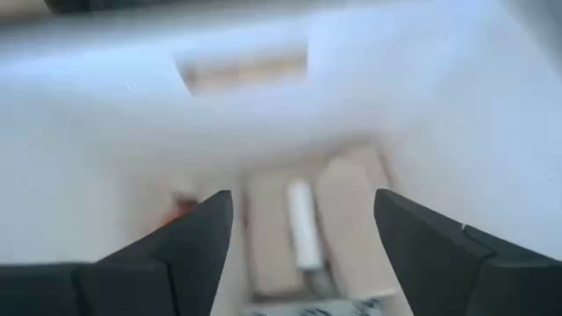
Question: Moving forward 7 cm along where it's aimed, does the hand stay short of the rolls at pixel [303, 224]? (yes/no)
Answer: Yes

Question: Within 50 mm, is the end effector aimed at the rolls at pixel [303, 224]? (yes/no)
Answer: No

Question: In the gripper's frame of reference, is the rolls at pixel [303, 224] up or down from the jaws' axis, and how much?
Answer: 9.3 cm down

